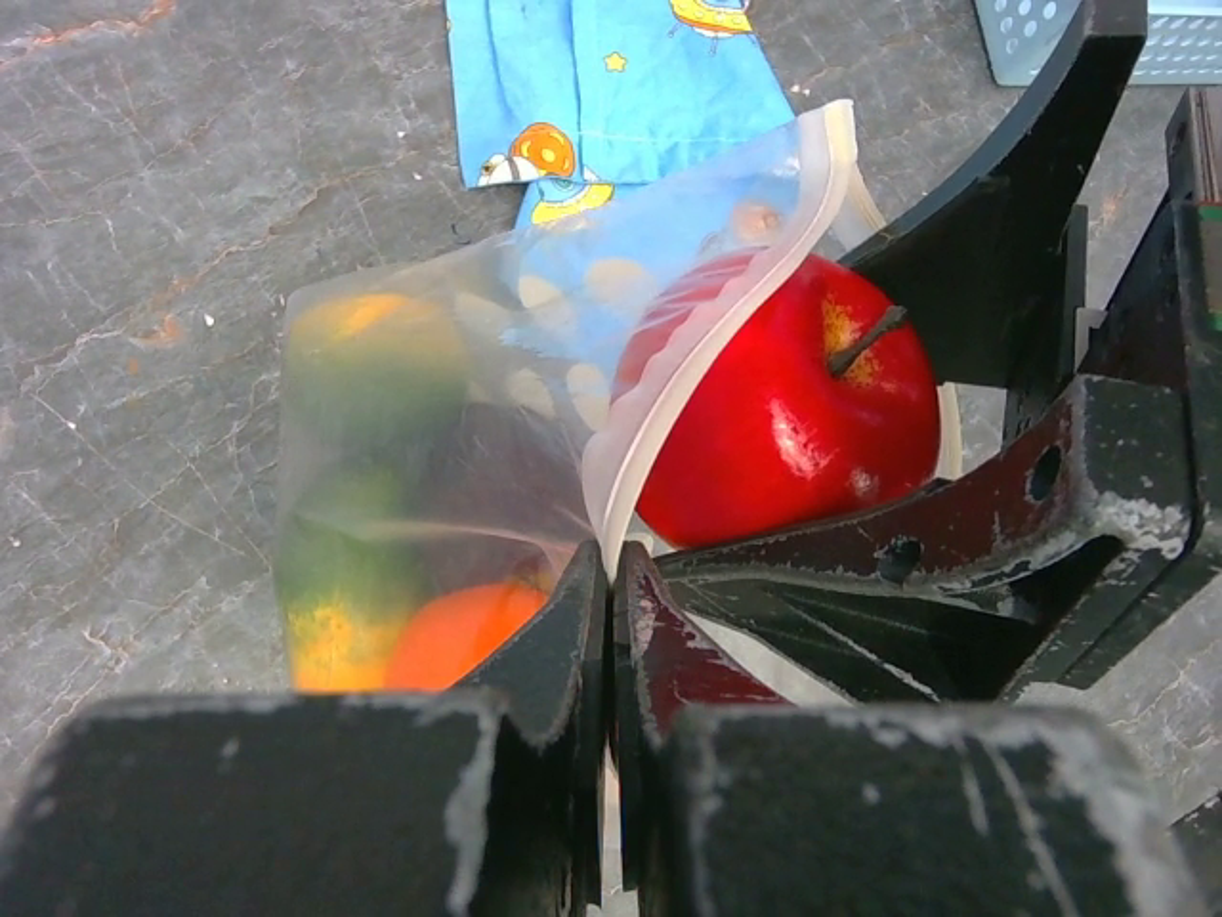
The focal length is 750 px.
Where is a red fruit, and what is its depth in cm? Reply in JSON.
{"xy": [778, 440], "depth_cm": 15.4}
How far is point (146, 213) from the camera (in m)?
0.343
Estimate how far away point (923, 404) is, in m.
0.168
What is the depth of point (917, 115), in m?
0.469
